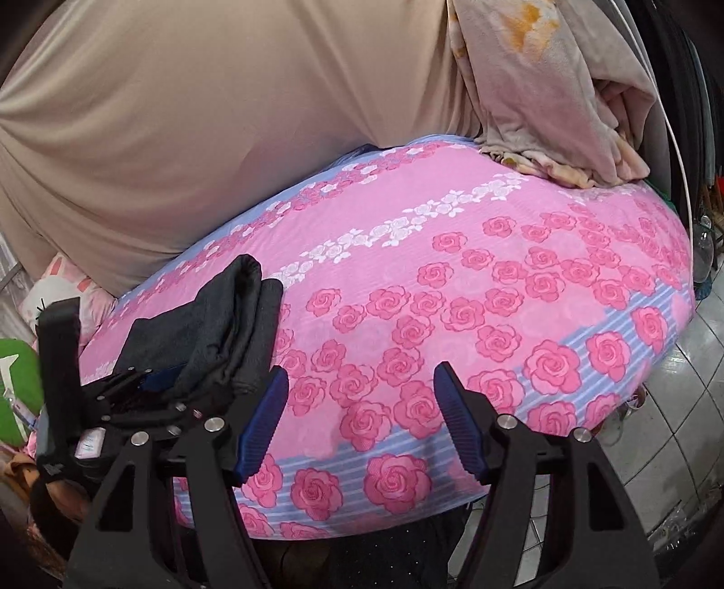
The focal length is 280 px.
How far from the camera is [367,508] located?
0.393 feet

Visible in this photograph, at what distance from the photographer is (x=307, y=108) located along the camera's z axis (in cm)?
50.4

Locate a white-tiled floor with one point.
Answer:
[679,431]

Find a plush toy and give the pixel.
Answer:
(59, 290)

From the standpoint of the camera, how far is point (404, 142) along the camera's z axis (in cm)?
57.4

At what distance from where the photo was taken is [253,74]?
0.409m

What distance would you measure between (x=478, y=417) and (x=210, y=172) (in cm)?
67.7

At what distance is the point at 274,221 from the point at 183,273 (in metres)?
0.268

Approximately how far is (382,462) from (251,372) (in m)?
0.132

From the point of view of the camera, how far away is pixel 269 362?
23.4cm

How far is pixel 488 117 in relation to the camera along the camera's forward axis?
46.0 centimetres

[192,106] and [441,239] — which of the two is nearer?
[441,239]

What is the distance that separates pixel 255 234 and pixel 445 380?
19.83 inches

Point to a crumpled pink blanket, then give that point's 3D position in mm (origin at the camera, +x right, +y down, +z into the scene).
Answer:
(557, 113), at (314, -287, 284)

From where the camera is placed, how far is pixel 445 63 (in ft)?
1.407

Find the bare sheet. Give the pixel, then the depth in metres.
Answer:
(453, 295), 0.215 metres

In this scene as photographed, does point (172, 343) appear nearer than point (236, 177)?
Yes

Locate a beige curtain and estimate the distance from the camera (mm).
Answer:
(226, 113), 450 mm

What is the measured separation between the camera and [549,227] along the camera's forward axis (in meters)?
0.221

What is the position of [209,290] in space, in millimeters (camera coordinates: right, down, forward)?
(-163, -6, 273)

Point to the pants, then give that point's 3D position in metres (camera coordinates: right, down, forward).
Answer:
[226, 326], at (-0.120, 0.028, 0.232)

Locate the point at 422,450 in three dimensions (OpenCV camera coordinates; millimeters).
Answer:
(35, 84, 132)

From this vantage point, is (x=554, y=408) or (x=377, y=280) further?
(x=377, y=280)
